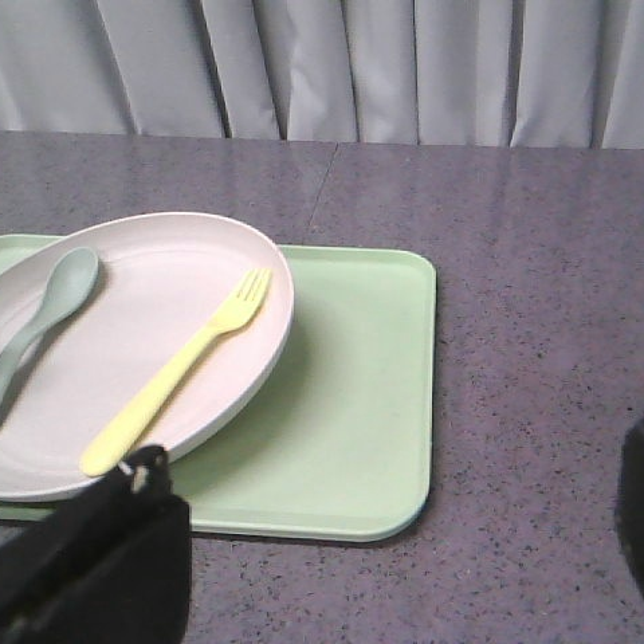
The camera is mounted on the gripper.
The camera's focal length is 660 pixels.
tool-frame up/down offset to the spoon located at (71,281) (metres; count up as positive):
-0.082
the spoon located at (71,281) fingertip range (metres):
0.439
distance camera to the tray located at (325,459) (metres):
0.370
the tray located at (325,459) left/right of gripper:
left
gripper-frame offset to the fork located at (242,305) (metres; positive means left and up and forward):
(+0.107, -0.093, +0.341)
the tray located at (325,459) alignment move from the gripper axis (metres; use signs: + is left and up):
(+0.038, -0.139)
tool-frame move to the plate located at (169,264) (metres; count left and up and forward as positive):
(+0.172, -0.079, +0.391)
